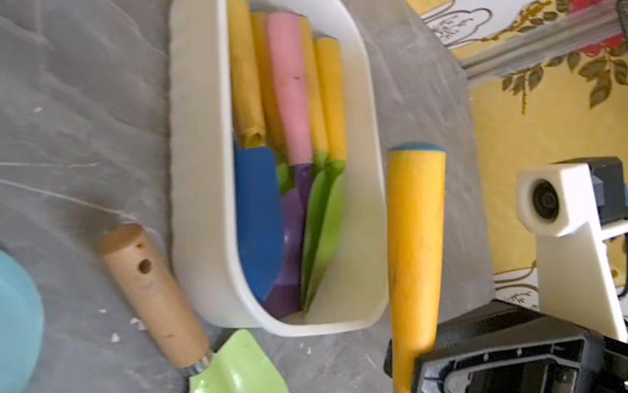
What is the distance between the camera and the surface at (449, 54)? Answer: 81.4 cm.
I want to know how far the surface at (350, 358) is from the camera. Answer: 41.9 cm.
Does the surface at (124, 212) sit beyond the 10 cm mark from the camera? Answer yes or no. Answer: Yes.
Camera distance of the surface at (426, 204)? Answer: 19.6 cm.
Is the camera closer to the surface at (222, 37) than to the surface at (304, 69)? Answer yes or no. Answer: Yes.
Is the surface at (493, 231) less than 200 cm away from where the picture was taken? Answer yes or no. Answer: Yes.
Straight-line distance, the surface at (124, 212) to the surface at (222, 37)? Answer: 10.7 cm.
